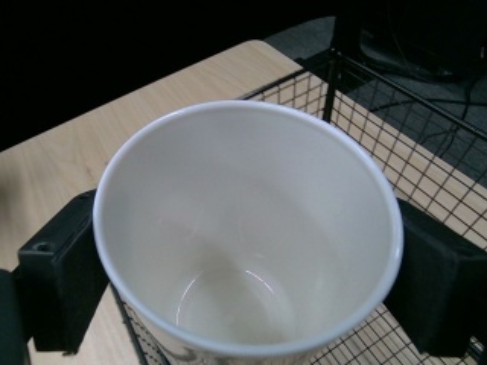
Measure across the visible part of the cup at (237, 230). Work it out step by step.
Real size ≈ 6.4 cm
Edges: (95, 230), (402, 230)
Apparent size = 402 − 95 = 307 px
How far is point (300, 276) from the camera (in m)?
0.114
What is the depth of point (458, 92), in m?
1.325
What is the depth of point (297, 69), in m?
0.485
